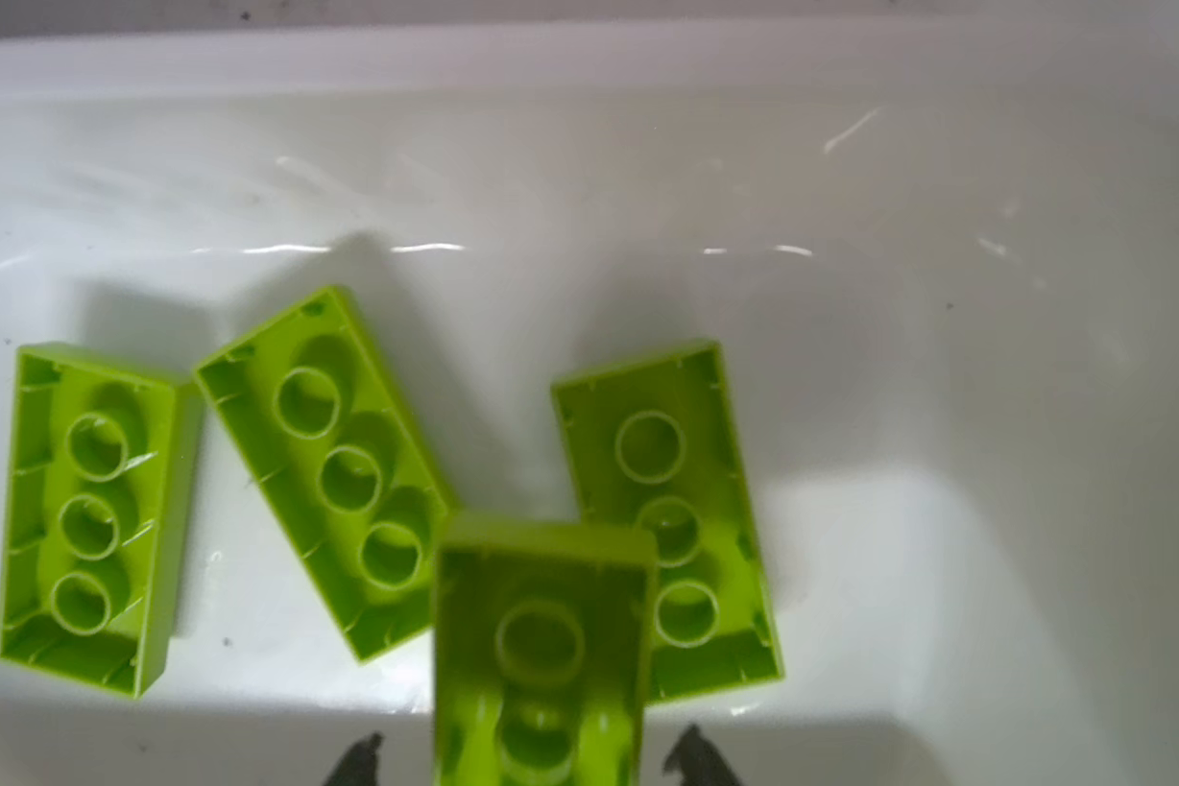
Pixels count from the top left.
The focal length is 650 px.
Passing an item from the spot of the green lego at (108, 420) to the spot of the green brick at (646, 416), which image direction does it move: right or left?
A. right
B. left
A.
To slide the green lego at (108, 420) away from the green brick at (646, 416), which way should I push it, left or right, from the camera's view?
A. left
B. right
A.
